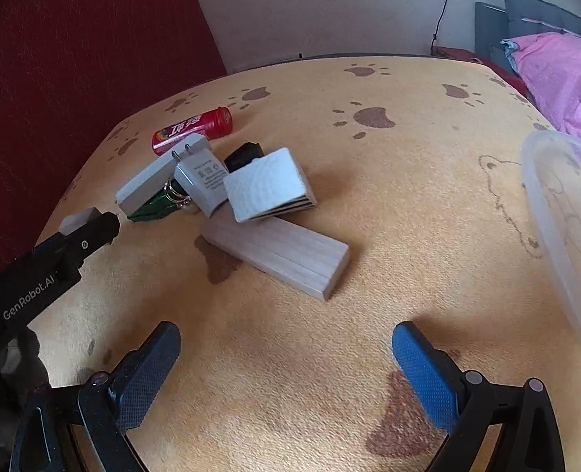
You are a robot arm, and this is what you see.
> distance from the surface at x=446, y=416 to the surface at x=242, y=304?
approx. 11.6 centimeters
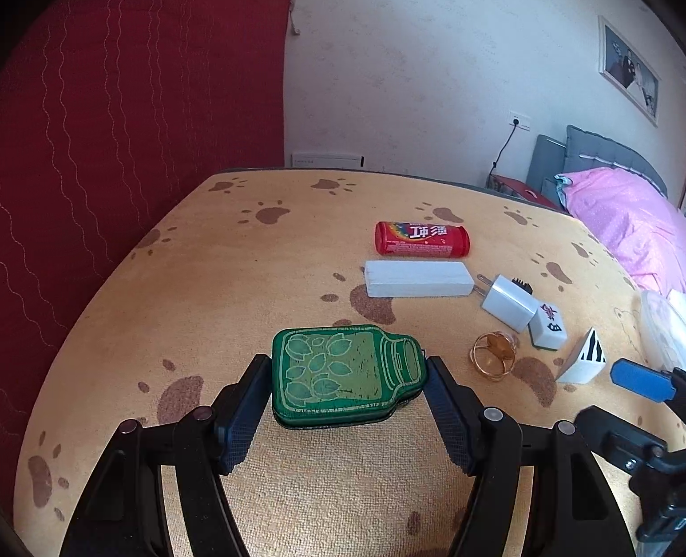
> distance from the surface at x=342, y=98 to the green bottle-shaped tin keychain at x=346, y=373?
approx. 150.9 centimeters
